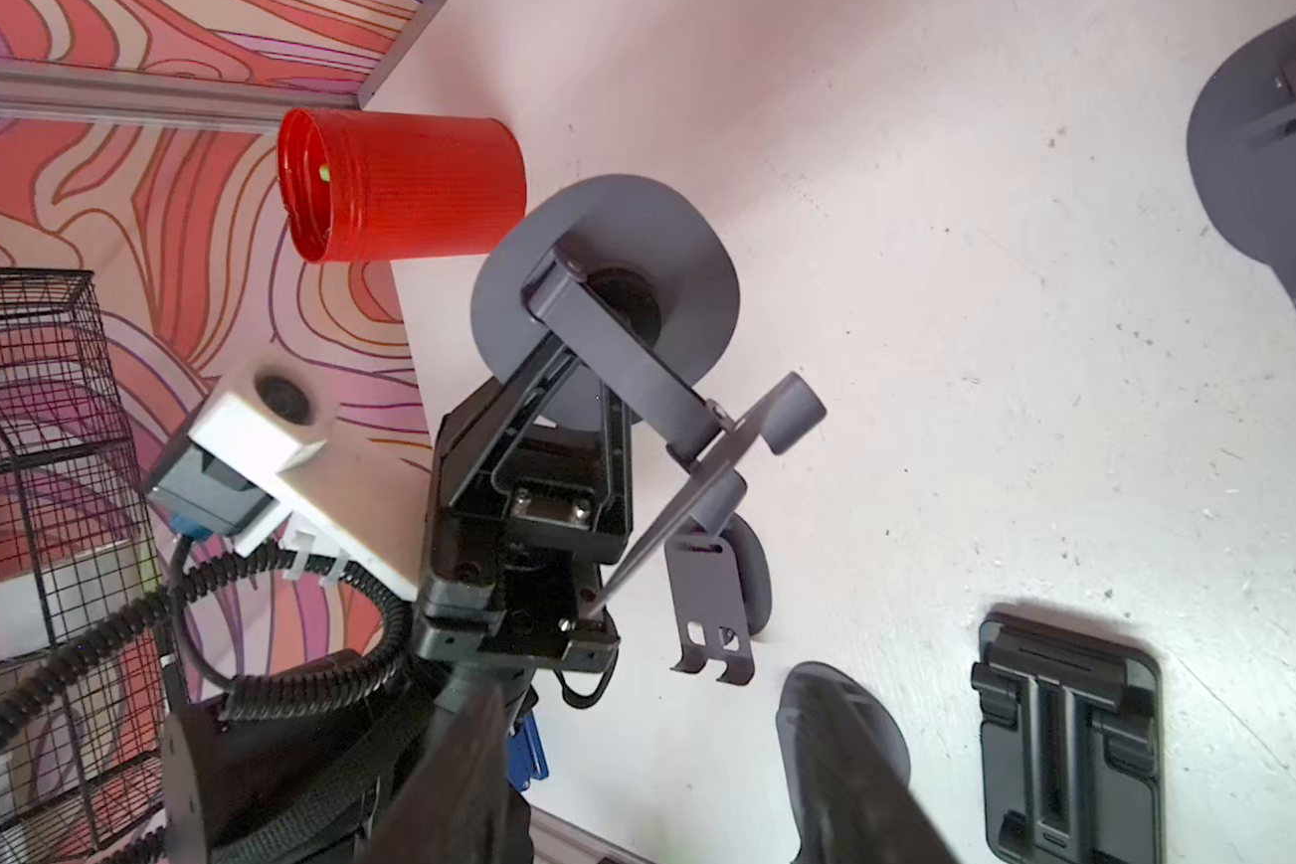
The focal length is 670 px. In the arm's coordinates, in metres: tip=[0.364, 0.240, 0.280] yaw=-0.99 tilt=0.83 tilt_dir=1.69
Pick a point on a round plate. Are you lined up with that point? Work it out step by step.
Round plate: at (627, 224)
Spot straight below the gripper: (1103, 405)
Offset right in the picture ≈ -0.092 m
Offset up in the picture ≈ 0.068 m
Picture right, in the arm's axes = (cos(yaw), sin(yaw)) = (cos(-0.99), sin(-0.99)) = (0.549, -0.836)
Picture up, in the arm's axes = (-sin(yaw), cos(yaw)) = (0.836, 0.549)
Move = offset right · picture right + offset up · picture up = -0.092 · (0.549, -0.836) + 0.068 · (0.836, 0.549) = (0.006, 0.114) m
New position = tip + move = (0.364, 0.240) + (0.006, 0.114) = (0.370, 0.354) m
Distance to move = √(0.006² + 0.114²) = 0.114 m
Lined up (within 0.02 m)? 0.114 ≥ 0.02, so no
